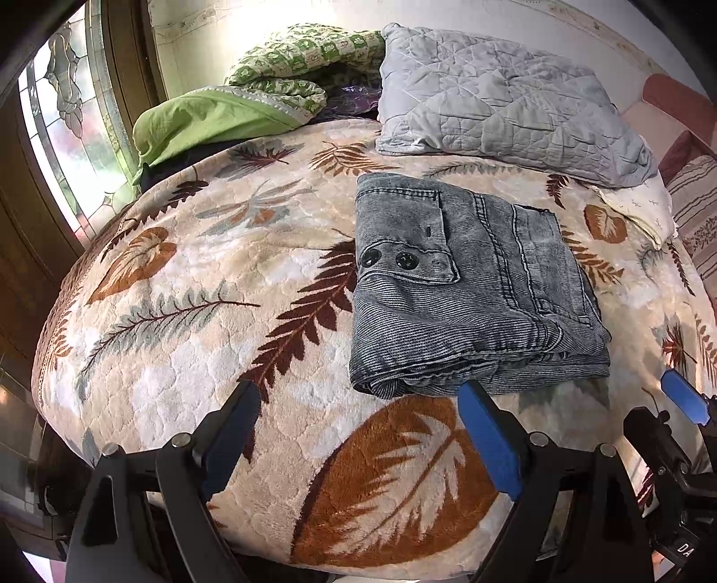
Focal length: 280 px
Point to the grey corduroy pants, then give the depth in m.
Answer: (466, 287), 0.16m
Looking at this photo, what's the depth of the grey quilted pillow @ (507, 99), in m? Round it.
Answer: 0.33
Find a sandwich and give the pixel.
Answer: sandwich not found
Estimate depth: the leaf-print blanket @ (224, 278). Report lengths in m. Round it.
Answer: 0.24
